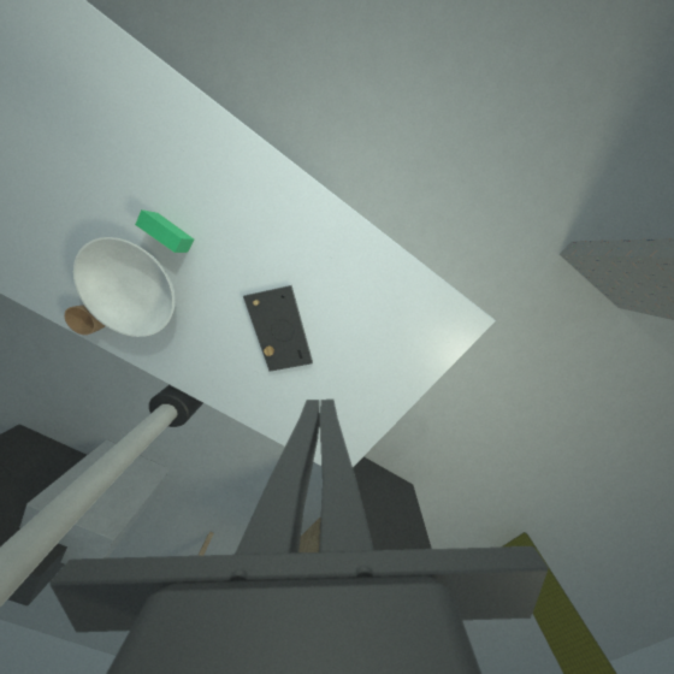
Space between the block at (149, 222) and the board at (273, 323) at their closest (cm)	12
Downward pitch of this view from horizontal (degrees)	70
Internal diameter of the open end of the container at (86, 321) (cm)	5
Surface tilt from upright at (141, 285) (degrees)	90
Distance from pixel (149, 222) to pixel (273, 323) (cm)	25
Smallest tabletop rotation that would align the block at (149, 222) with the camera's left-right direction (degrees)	37
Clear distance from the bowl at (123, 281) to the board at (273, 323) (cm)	11
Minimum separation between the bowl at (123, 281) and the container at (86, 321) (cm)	2
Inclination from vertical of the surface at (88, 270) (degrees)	36
